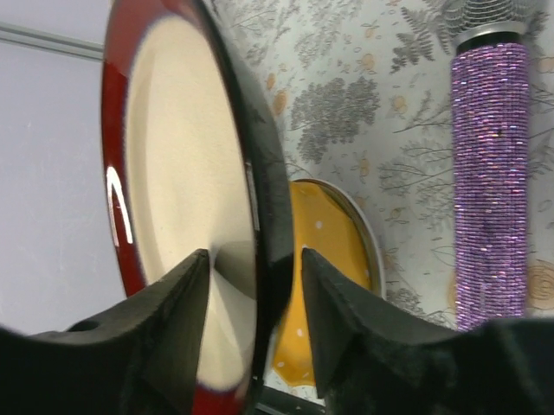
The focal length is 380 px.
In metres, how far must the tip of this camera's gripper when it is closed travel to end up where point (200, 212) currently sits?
0.041

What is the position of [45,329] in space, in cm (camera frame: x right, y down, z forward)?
(-44.8, 23.7, 69.2)

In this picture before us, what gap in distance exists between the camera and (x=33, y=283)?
0.696 metres

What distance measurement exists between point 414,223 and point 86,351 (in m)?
0.290

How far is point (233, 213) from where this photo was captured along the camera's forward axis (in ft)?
0.478

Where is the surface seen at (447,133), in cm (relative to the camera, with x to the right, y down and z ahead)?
(12.5, -5.5, 28.3)

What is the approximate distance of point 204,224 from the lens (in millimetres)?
171

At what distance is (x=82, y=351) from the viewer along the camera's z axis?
0.045 meters

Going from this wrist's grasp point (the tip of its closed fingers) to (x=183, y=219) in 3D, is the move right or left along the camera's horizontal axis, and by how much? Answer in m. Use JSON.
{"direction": "left", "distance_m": 0.039}

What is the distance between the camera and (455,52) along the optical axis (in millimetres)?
239

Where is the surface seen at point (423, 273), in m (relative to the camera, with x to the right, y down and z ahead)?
(0.113, 0.051, 0.295)

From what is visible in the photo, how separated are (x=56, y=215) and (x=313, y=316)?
0.774 m

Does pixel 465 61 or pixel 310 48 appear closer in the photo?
pixel 465 61

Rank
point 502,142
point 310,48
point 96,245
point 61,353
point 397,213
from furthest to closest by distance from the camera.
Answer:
1. point 96,245
2. point 310,48
3. point 397,213
4. point 502,142
5. point 61,353

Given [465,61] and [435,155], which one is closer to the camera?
[465,61]

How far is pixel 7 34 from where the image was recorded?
74.1 cm

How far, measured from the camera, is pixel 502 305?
0.221 metres

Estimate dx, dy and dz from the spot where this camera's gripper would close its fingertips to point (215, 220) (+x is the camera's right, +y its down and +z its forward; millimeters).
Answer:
(-18, -14, 12)

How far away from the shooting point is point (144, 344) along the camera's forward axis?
67 millimetres

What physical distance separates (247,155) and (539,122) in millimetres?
218

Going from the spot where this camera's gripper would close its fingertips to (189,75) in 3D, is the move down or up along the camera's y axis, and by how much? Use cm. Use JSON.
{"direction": "up", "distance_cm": 7.7}

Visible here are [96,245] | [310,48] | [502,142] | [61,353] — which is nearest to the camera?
[61,353]

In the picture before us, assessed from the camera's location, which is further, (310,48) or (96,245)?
(96,245)

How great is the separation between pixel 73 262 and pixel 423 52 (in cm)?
73.1

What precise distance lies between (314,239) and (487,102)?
182mm

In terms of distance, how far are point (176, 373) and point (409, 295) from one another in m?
0.252

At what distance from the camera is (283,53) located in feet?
1.514
